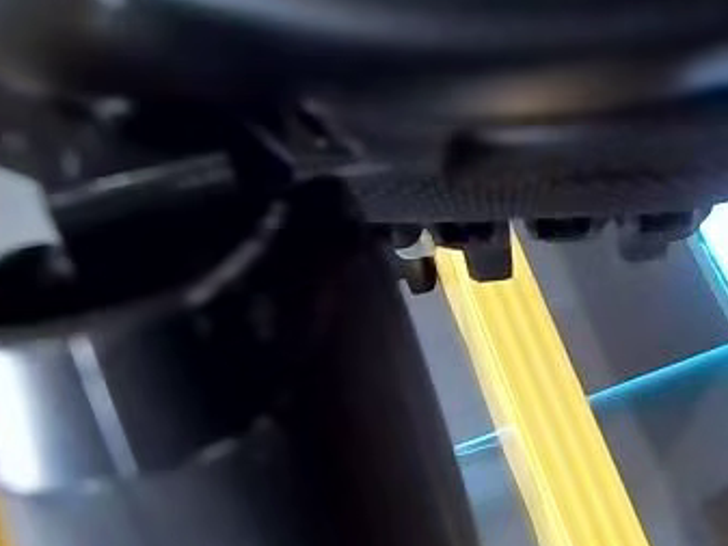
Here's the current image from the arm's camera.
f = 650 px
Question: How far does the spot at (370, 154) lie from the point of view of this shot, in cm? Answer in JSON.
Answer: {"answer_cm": 5.7}

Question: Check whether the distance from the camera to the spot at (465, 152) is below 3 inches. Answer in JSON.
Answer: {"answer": true}

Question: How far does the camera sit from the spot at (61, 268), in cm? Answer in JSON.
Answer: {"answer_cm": 5.5}

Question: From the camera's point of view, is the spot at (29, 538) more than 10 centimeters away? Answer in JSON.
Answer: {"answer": false}

